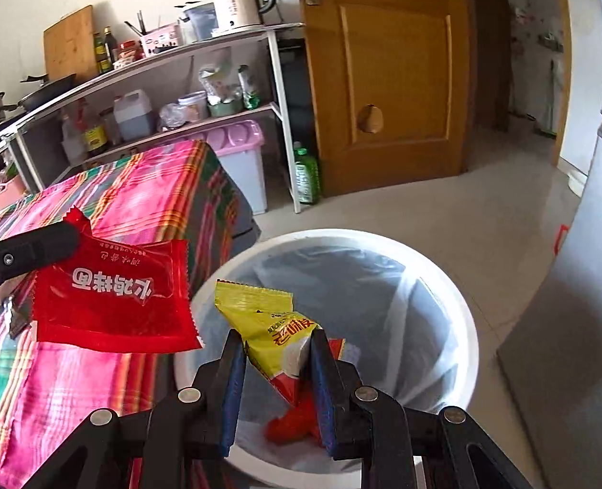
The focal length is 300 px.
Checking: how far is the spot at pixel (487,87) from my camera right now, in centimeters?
Approximately 184.3 cm.
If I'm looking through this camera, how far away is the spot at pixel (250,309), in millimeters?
Approximately 116 mm.
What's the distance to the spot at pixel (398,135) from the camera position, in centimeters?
Approximately 115.4 cm.
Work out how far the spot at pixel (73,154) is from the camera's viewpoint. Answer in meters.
Approximately 0.999 m.
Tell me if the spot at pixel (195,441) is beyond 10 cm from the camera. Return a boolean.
False
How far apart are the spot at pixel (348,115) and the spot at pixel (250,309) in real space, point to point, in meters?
Approximately 1.101 m.
